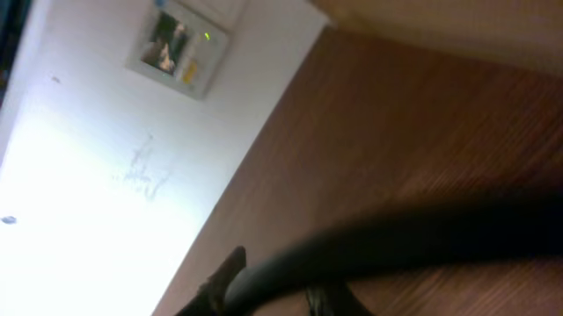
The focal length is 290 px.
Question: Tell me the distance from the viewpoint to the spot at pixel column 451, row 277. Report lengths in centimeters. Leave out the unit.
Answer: 23

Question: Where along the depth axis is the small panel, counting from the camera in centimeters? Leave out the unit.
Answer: 45

